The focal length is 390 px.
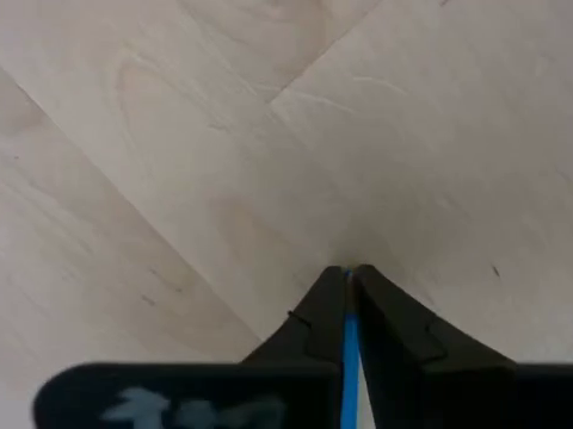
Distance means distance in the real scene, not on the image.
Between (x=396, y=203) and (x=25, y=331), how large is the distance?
4.21 inches

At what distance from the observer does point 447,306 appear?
9.5 centimetres

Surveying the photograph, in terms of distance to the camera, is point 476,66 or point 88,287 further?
point 88,287

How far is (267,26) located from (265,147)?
0.026 metres

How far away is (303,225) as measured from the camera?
95 millimetres

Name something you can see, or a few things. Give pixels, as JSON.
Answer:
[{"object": "thin blue pen", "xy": [351, 347]}]

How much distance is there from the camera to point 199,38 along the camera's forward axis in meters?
0.088

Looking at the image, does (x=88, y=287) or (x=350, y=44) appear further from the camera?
(x=88, y=287)

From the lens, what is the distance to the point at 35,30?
0.300 feet

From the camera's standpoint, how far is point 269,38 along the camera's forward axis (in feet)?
0.282

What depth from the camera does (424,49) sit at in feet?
0.271

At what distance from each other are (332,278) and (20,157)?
83mm

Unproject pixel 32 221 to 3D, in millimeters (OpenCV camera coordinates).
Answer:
(-65, 2, 102)

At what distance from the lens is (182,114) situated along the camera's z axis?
92mm

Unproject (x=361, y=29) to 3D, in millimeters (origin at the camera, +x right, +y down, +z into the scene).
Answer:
(16, -41, 83)

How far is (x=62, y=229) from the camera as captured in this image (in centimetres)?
10.2

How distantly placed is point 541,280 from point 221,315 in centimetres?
8.2
